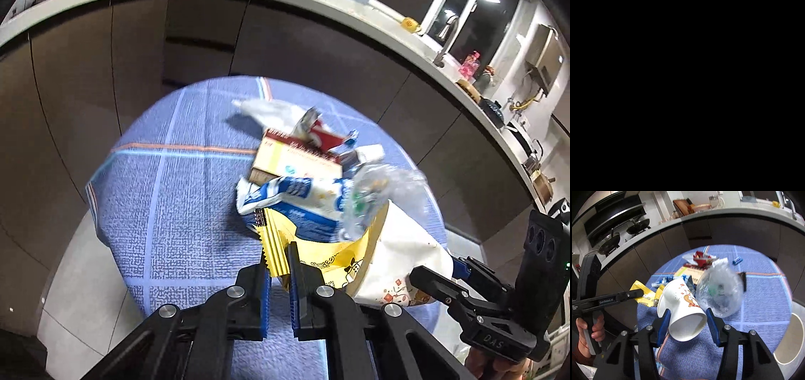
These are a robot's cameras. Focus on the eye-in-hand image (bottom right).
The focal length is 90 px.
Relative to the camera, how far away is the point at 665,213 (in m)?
1.080

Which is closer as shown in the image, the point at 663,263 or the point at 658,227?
the point at 658,227

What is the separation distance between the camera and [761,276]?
0.213 m

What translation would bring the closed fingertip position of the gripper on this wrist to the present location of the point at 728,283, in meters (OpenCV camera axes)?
(0.067, -0.044, 0.016)

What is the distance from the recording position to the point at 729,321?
0.545 feet

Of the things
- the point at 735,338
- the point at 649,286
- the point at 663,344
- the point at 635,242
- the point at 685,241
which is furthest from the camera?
the point at 685,241

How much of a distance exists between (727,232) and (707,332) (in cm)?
83.5

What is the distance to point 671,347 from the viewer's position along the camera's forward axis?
6.17 inches

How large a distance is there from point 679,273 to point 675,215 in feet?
4.236

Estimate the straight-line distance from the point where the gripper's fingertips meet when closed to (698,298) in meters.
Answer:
0.054

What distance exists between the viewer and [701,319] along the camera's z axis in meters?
0.110

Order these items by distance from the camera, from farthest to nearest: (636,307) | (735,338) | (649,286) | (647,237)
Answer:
(636,307) → (647,237) → (649,286) → (735,338)

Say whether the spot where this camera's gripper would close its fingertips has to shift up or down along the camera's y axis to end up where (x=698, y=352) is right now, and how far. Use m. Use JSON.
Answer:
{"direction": "down", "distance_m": 0.088}

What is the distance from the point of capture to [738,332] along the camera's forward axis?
0.210ft

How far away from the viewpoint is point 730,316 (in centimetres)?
17.3

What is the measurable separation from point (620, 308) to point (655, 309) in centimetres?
77.1

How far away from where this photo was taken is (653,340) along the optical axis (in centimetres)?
6.1

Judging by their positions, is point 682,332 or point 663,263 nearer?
point 682,332

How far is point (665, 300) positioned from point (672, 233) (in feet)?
3.183

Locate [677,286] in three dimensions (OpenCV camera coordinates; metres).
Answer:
(-0.018, -0.002, 0.138)

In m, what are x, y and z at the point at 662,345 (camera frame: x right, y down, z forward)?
(-0.058, 0.129, 0.164)

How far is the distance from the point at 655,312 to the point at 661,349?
0.377 ft

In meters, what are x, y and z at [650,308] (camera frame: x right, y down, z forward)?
(-0.120, 0.066, 0.259)

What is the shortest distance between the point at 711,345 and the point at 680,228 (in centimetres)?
113.0

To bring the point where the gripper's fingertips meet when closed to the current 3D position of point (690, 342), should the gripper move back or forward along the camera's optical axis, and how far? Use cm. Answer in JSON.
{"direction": "forward", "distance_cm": 2.9}

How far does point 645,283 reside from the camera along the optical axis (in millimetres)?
832

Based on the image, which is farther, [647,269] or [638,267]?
[647,269]
